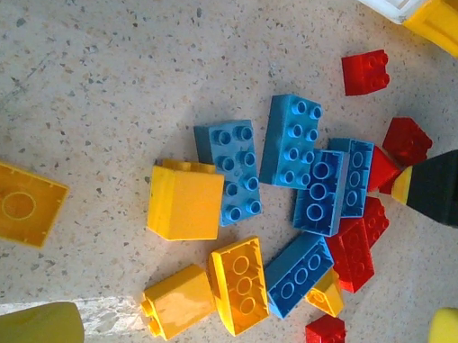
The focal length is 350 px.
If the camera-carrying gripper advances 0.2 m, do the fingertips travel past the point even with the flat orange-yellow brick at (6, 200)? Answer yes or no.
Yes
On which side of the flat orange-yellow brick at (6, 200) do the gripper's jaws appear in the photo, left or right?
Right
